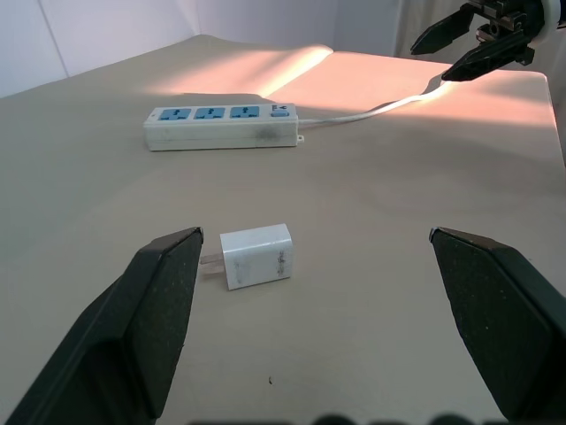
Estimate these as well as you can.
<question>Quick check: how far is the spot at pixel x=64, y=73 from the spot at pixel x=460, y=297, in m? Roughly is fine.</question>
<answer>0.82 m</answer>
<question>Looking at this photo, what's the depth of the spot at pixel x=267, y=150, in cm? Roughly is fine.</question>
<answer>43 cm</answer>
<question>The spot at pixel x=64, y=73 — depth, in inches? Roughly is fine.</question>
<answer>27 in</answer>
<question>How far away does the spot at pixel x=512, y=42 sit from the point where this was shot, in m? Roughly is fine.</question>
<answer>0.33 m</answer>
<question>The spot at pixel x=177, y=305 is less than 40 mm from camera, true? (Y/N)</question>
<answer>N</answer>
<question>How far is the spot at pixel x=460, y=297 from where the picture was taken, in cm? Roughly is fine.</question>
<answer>9 cm</answer>
